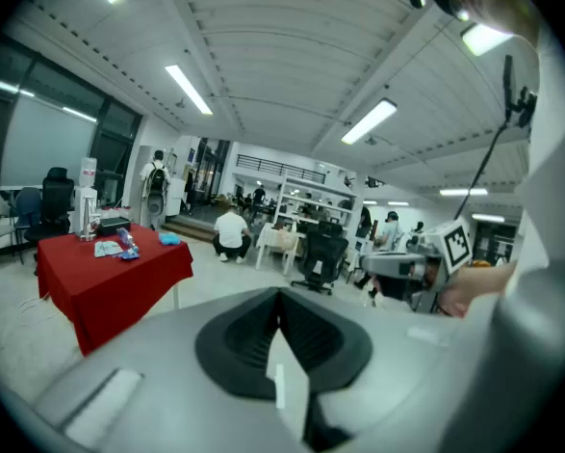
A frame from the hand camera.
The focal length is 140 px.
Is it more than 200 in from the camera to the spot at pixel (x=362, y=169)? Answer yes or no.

No

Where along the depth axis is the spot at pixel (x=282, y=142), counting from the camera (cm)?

Approximately 354.5 cm

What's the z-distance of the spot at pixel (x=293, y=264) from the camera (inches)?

Approximately 124.6 in

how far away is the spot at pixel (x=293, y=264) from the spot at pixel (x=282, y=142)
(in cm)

Approximately 313.7 cm

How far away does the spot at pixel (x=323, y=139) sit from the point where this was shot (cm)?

Approximately 268.1 cm

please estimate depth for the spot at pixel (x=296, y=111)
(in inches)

Approximately 87.2 in

